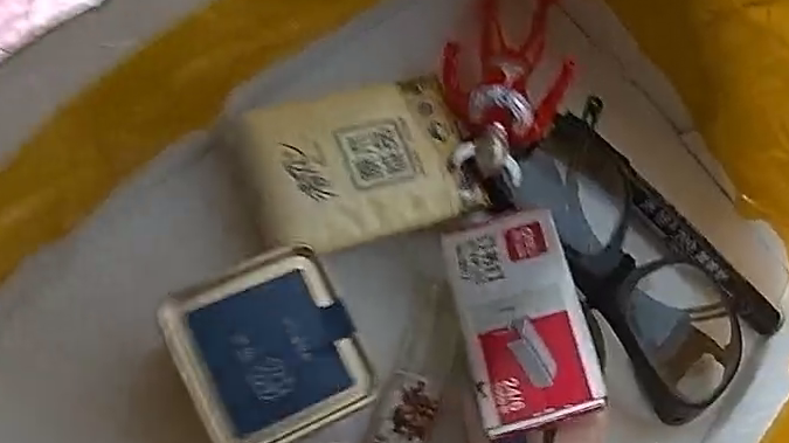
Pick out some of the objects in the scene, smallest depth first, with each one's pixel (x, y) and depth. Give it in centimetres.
- red and white staples box: [532, 355], 21.8 cm
- beige tissue packet: [341, 170], 22.6 cm
- black eyeglasses: [679, 317], 28.1 cm

